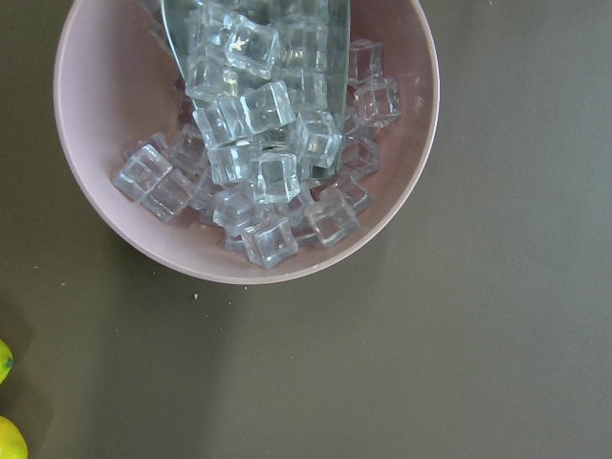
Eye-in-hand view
Operator: how far away is the point at (56, 163) from the camera in this shot
[meters]
Robot: 0.33 metres
Operator: what depth is the point at (352, 295) at
[meters]
Robot: 0.33 metres
Operator: What's the camera's distance to the point at (462, 382) in meters?
Robot: 0.33 metres
Operator: Depth of the point at (145, 405) from the viewer in meters?
Robot: 0.33 metres
Operator: Report the depth value at the point at (550, 212). [meters]
Robot: 0.33 metres
Operator: Tell me the distance from the viewpoint to the point at (108, 438). [meters]
Robot: 0.33 metres
Operator: The point at (295, 54) — depth in meters?
Robot: 0.24 metres
